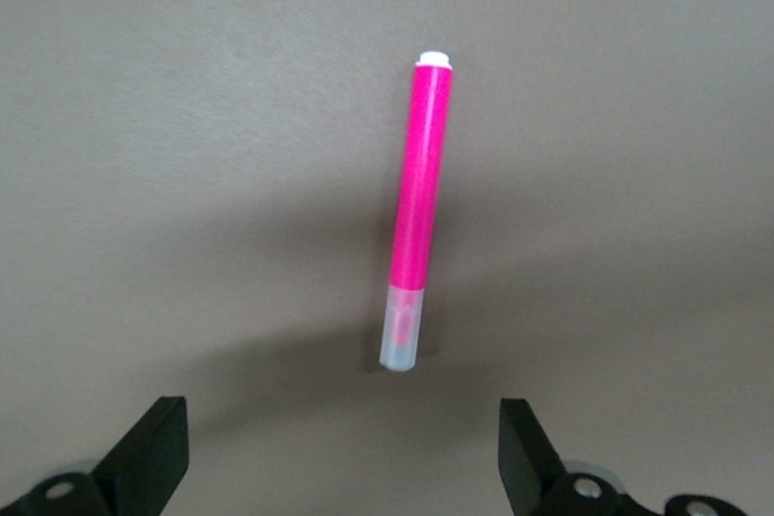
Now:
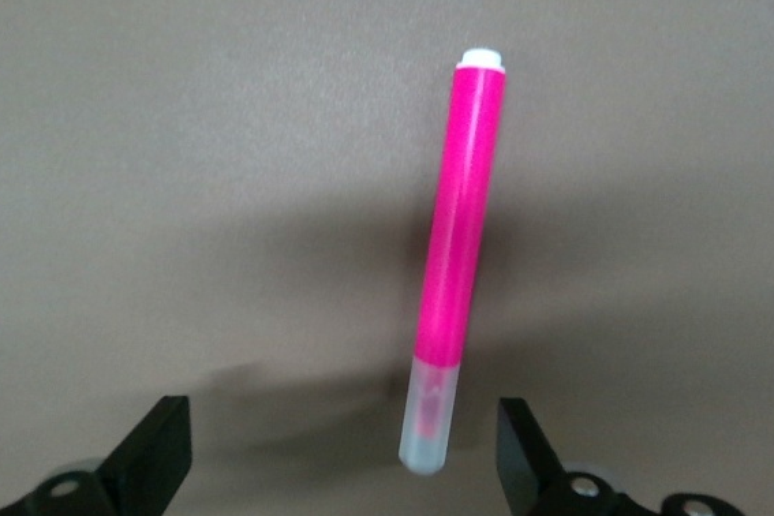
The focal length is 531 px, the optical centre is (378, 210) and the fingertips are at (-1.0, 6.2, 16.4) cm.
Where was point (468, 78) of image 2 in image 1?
[425, 74]
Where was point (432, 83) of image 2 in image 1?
[396, 77]
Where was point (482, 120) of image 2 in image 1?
[436, 107]
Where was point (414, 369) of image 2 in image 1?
[389, 294]
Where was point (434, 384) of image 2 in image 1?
[406, 304]
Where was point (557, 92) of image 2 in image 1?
[490, 83]
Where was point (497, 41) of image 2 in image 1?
[444, 44]
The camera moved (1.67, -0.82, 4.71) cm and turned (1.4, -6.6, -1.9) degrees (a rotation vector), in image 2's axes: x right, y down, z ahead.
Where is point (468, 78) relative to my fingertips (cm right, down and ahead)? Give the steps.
In image 1: (425, 74)
Lens distortion: small
Without the rotation = (425, 74) rotated by (-1.4, 6.6, 1.9) degrees = (491, 88)
Disparity in x = 491 - 468 = 23 px
Pixels from centre = 491 - 378 = 113 px
Depth = (focal length * move right - pixels from centre * move ahead) / disparity = (531 * 1.67 - 113 * 4.71) / 23 = (886.77 - 532.23) / 23 = 354.54 / 23 = 15.4 cm
Right of the camera = (x - centre x) * depth / focal length = (468 - 378) * 15.4 / 531 = 2.6 cm
Down from the camera = (y - centre y) * depth / focal length = (78 - 210) * 15.4 / 531 = -3.8 cm
Offset = (right, down, depth) - fingertips = (2.6, -3.8, 15.4) - (-1.0, 6.2, 16.4) = (3.6, -10.0, -1.0) cm
If I closed now, would that point be between the fingertips? no
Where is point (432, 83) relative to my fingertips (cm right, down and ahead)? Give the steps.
In image 1: (396, 77)
Lens distortion: small
Without the rotation = (396, 77) rotated by (-1.4, 6.6, 1.9) degrees = (462, 91)
Disparity in x = 462 - 432 = 30 px
Pixels from centre = 462 - 378 = 84 px
Depth = (focal length * move right - pixels from centre * move ahead) / disparity = (531 * 1.67 - 84 * 4.71) / 30 = (886.77 - 395.64) / 30 = 491.13 / 30 = 16.4 cm
Right of the camera = (x - centre x) * depth / focal length = (432 - 378) * 16.4 / 531 = 1.7 cm
Down from the camera = (y - centre y) * depth / focal length = (83 - 210) * 16.4 / 531 = -3.9 cm
Offset = (right, down, depth) - fingertips = (1.7, -3.9, 16.4) - (-1.0, 6.2, 16.4) = (2.7, -10.1, 0.0) cm
If I closed now, would that point be between the fingertips? no
